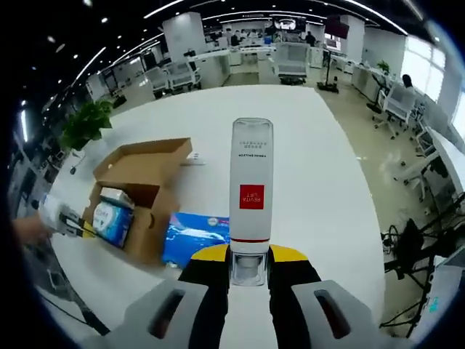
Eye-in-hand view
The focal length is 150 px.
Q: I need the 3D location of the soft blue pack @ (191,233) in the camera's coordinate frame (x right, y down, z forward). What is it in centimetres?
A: (-8.6, 9.0, 22.8)
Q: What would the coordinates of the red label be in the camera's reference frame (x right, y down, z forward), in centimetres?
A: (0.4, 0.9, 9.4)
